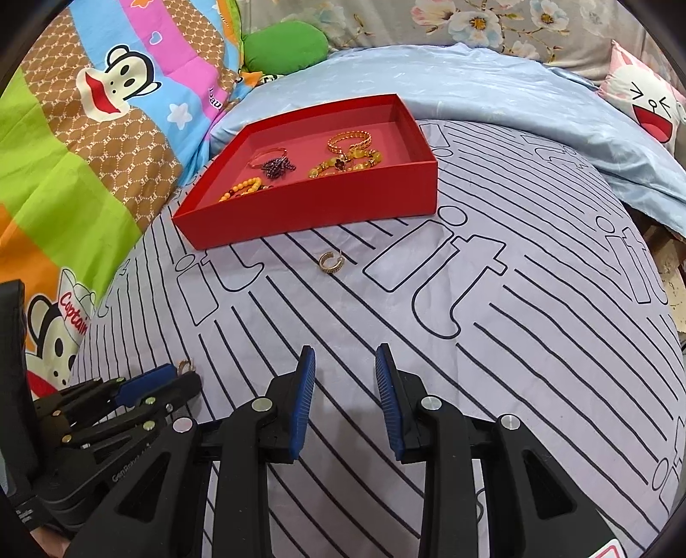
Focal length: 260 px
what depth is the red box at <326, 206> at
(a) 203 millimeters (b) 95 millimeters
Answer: a
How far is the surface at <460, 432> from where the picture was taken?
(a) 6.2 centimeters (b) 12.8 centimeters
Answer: a
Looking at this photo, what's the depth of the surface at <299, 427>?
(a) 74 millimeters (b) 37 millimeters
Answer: a
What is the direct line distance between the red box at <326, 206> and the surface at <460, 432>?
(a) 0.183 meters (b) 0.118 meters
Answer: a
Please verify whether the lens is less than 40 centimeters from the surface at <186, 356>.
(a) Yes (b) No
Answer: a
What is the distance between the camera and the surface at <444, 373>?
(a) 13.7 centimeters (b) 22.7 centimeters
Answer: a
